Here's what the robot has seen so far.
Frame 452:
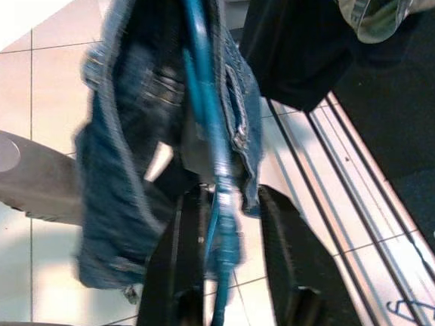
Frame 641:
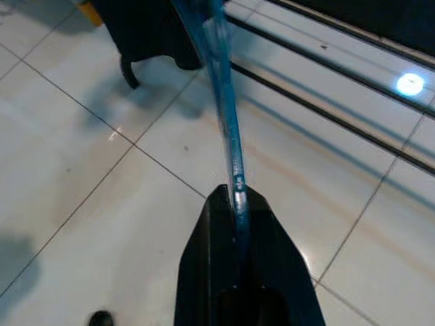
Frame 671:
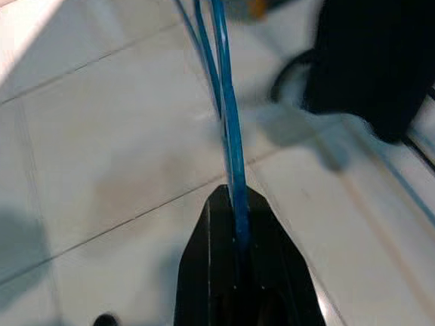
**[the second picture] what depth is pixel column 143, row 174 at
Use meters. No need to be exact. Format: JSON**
{"value_m": 0.79}

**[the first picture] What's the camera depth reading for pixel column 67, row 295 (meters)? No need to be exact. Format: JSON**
{"value_m": 0.83}

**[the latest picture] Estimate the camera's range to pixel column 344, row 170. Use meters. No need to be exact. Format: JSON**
{"value_m": 0.73}

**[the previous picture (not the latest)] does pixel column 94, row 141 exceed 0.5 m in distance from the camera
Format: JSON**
{"value": true}

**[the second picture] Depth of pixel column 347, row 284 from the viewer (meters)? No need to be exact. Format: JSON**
{"value_m": 0.64}

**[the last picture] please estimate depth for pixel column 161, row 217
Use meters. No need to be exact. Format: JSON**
{"value_m": 0.74}

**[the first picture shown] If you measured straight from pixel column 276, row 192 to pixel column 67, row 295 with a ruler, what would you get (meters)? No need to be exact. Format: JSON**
{"value_m": 0.92}

